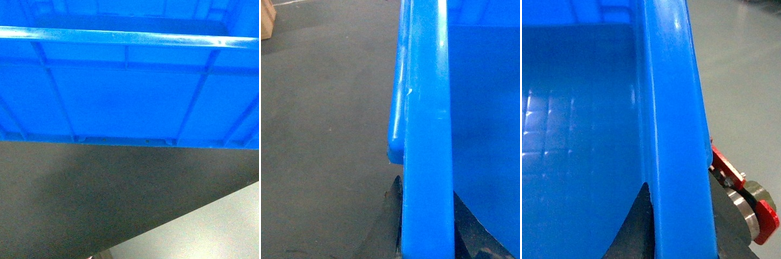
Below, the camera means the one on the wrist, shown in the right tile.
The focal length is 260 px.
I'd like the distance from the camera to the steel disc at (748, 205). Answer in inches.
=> 14.8 in.
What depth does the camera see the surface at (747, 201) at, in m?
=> I'd say 0.380 m.
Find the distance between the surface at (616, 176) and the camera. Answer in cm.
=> 22.8 cm or so.
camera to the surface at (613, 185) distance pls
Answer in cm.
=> Close to 22.5 cm.
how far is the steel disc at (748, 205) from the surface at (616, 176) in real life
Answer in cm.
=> My estimate is 23.6 cm.
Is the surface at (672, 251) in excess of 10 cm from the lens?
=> No.
